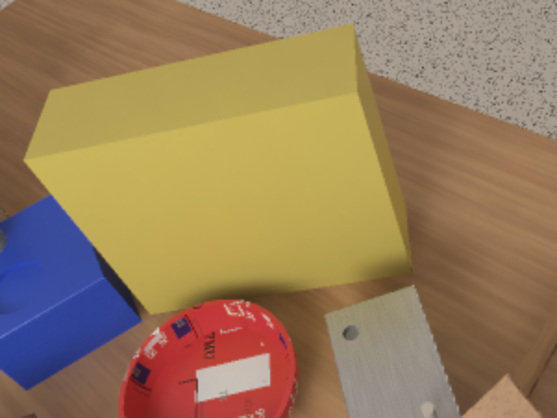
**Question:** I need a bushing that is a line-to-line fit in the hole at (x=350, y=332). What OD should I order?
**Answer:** ~0.8 cm

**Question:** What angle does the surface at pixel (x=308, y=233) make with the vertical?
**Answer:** ~0 degrees

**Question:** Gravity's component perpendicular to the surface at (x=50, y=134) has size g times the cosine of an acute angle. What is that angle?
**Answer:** ~0 degrees

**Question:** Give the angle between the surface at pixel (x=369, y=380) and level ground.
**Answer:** ~0 degrees

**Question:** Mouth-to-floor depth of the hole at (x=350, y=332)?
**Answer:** ~0.4 cm

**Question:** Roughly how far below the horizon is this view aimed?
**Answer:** ~46 degrees

